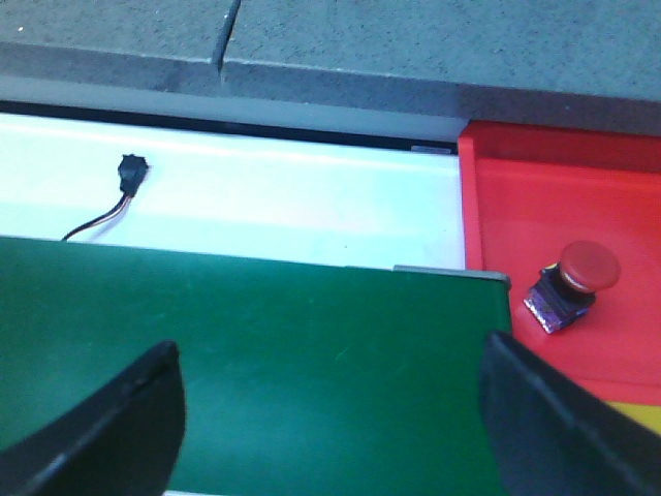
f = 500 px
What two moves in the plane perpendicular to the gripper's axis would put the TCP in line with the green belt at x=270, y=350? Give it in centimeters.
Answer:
left 3.6 centimeters, down 9.9 centimeters
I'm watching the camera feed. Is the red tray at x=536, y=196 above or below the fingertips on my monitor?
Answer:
above
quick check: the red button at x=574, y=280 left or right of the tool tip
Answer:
right
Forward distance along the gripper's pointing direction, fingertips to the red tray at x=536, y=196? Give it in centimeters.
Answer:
approximately 33.4 centimeters
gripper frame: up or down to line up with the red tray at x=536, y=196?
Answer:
down
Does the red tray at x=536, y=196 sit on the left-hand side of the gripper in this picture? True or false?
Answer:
false
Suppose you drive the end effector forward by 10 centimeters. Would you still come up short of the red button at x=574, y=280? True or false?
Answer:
true
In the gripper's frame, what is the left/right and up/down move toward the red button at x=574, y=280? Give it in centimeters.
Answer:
right 15.7 centimeters, down 7.0 centimeters
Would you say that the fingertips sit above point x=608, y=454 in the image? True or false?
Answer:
true
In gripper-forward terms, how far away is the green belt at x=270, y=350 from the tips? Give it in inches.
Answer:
approximately 6.4 inches
